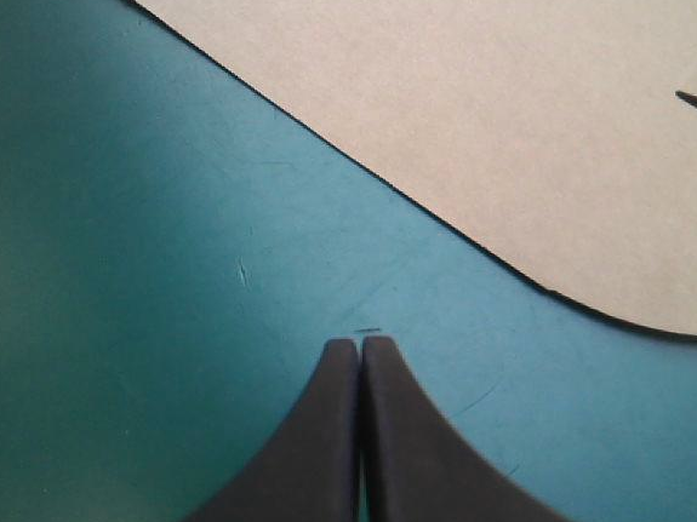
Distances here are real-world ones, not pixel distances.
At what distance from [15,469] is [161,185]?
0.367 ft

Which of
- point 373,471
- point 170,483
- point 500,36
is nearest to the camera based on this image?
point 373,471

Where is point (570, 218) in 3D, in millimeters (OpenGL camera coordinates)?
(84, 16, -227)

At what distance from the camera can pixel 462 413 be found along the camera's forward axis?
21.1 cm

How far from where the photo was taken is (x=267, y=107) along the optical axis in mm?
247

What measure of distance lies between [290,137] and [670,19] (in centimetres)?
16.8

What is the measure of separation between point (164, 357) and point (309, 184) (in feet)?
0.277

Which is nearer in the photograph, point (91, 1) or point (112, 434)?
point (112, 434)

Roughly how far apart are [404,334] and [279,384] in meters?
0.048

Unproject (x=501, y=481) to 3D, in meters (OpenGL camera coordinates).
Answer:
(0.018, -0.026, -0.072)

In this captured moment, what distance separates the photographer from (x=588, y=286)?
0.720 ft

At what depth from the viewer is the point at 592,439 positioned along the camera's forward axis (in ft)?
0.677

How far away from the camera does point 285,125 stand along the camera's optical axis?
0.244m

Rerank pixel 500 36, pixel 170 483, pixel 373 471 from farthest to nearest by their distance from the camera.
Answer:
pixel 500 36, pixel 170 483, pixel 373 471

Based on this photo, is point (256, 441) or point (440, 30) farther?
point (440, 30)

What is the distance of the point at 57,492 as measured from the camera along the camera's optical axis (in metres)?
0.210

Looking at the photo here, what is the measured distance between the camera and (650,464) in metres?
0.203

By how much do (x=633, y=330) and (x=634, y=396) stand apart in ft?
0.075

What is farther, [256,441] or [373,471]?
[256,441]

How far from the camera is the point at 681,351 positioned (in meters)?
0.212

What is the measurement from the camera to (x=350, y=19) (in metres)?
0.256

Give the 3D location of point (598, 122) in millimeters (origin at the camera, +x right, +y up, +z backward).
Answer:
(100, 55, -237)

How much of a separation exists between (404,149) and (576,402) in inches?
4.43
